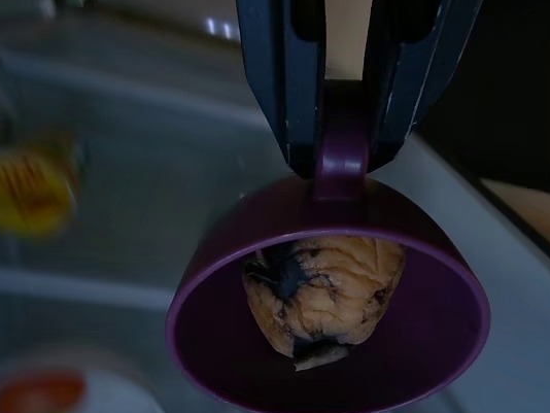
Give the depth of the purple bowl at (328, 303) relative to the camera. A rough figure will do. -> 12 centimeters
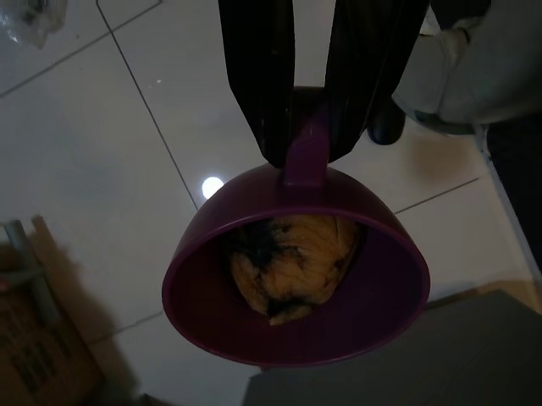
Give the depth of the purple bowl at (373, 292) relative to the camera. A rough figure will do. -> 15 centimeters
